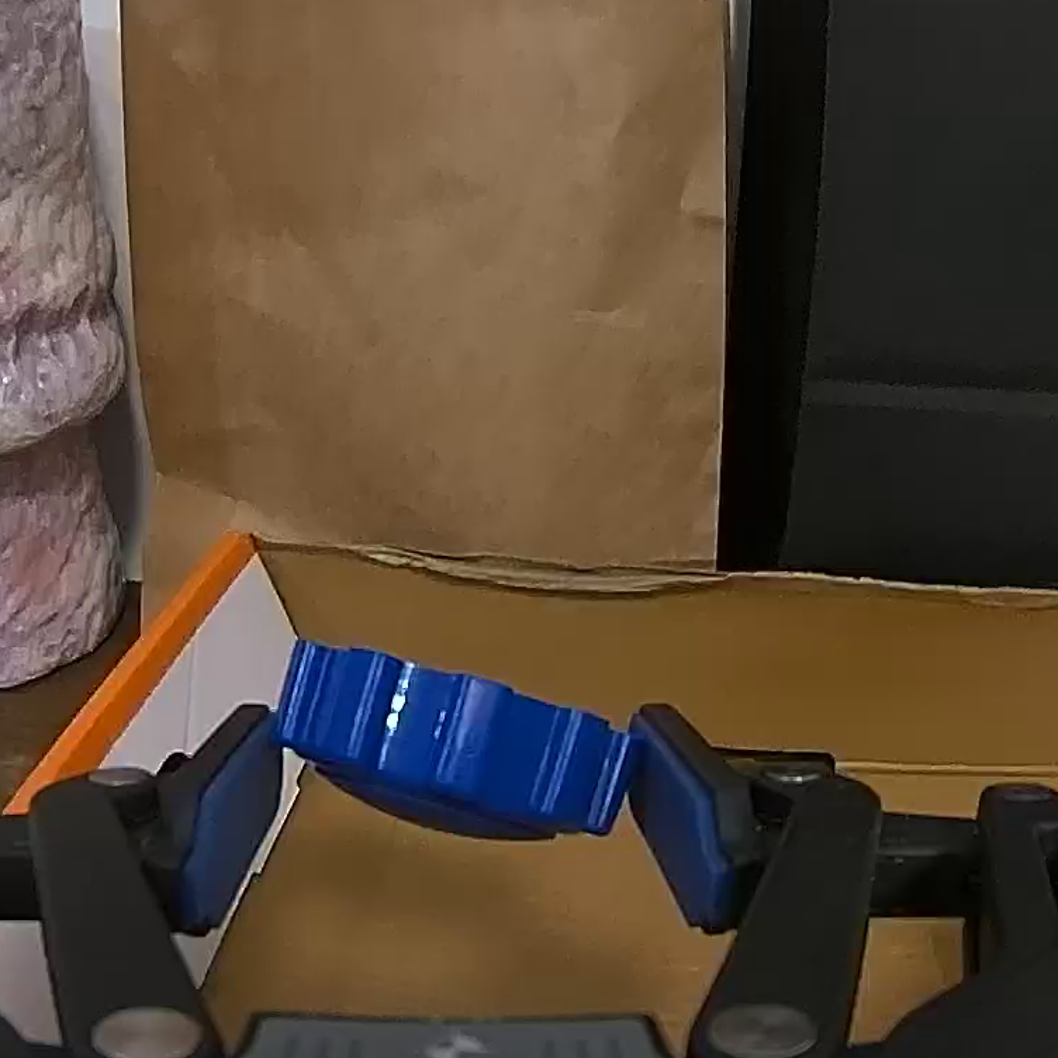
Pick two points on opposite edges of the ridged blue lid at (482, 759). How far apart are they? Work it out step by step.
Physical span ≈ 4.7 cm
Edges: (279, 704), (624, 798)
Apparent span = sqrt((624 - 279)^2 + (798 - 704)^2) = 358 px
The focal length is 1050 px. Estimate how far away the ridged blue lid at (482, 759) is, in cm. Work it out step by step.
Distance from the camera = focal length * physical span / apparent span = 1050 * 4.7 / 358 = 13.8 cm
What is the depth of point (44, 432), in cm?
32.5
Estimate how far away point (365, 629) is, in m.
0.331
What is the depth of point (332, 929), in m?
0.261
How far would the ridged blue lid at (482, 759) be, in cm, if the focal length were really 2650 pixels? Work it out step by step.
Distance from the camera = focal length * physical span / apparent span = 2650 * 4.7 / 358 = 34.8 cm
